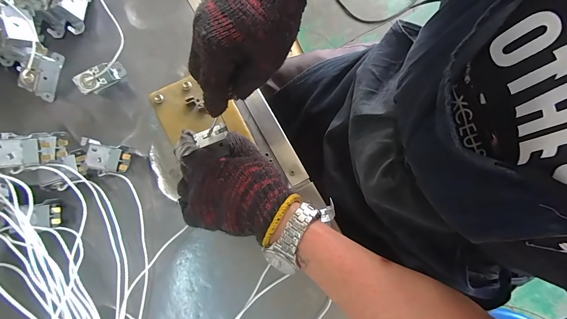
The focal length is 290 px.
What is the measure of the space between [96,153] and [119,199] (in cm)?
6.6

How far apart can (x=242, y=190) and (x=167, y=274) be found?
16.5 cm

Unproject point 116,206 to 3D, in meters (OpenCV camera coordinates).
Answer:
(-0.220, 0.062, 0.383)

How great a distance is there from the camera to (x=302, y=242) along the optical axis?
0.847 feet

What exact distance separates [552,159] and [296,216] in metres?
0.180

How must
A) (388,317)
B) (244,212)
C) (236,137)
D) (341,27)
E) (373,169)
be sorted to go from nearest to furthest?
1. (388,317)
2. (244,212)
3. (236,137)
4. (373,169)
5. (341,27)

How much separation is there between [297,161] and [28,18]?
40.5 centimetres

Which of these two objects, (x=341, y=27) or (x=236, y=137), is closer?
(x=236, y=137)

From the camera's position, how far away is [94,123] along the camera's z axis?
1.313 ft

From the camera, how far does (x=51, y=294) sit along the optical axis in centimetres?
29.9

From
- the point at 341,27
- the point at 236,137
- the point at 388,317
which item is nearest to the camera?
the point at 388,317

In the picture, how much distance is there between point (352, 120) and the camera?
407 millimetres

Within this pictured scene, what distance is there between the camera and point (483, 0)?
20.4 cm

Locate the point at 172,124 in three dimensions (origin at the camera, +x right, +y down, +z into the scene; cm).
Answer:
(-14.5, -4.5, 38.1)

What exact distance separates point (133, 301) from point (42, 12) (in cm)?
41.2

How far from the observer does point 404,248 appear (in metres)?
0.381

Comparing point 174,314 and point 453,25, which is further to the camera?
point 174,314

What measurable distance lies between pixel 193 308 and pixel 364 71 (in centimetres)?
37.6

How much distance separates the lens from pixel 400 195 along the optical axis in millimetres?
362

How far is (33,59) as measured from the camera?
1.189 ft

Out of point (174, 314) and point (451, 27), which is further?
point (174, 314)

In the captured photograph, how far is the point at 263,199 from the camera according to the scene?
0.905ft

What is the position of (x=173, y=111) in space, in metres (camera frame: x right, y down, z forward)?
(-0.147, -0.065, 0.387)
